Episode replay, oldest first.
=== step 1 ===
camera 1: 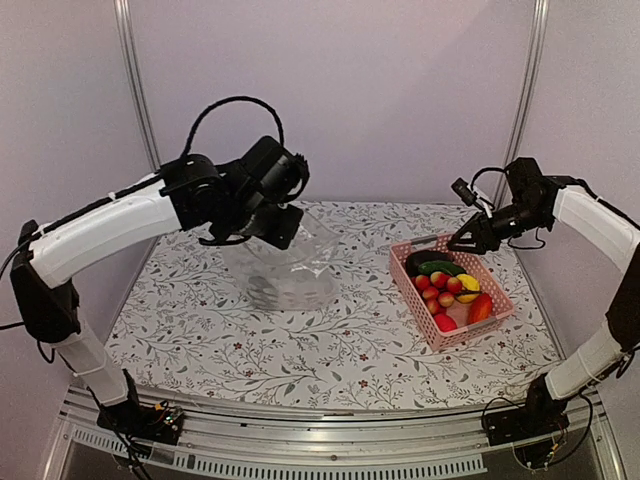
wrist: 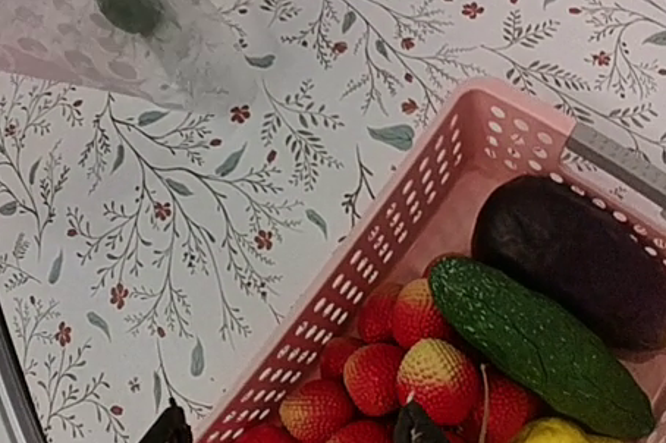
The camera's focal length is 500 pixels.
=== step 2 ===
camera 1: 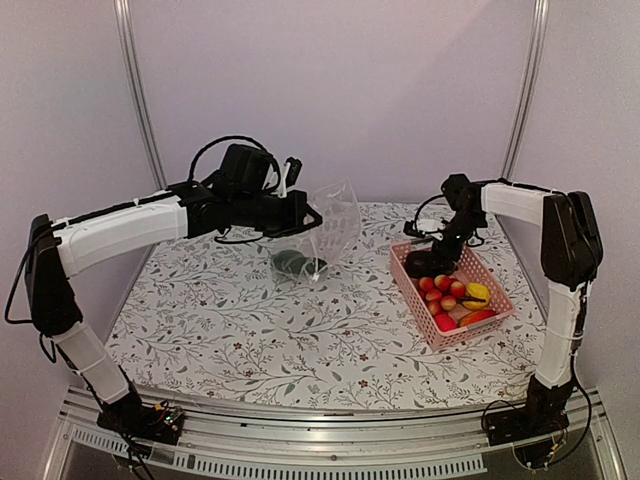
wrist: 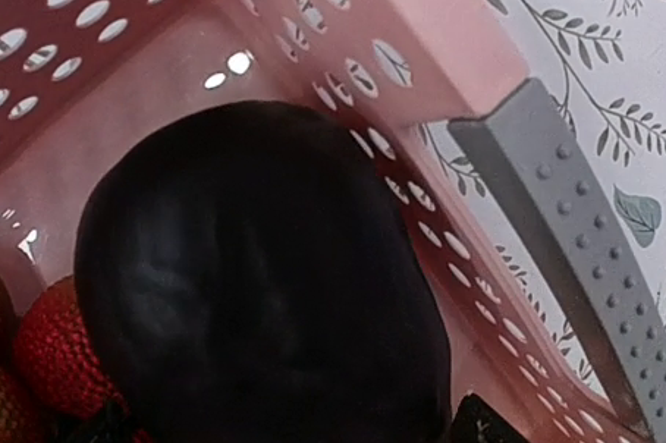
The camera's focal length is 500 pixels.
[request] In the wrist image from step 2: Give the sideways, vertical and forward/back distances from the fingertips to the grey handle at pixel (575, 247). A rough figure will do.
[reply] Move 41 millimetres right, 50 millimetres up and 10 millimetres back.
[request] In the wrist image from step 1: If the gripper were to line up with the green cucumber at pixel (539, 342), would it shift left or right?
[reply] Going by the photo, right.
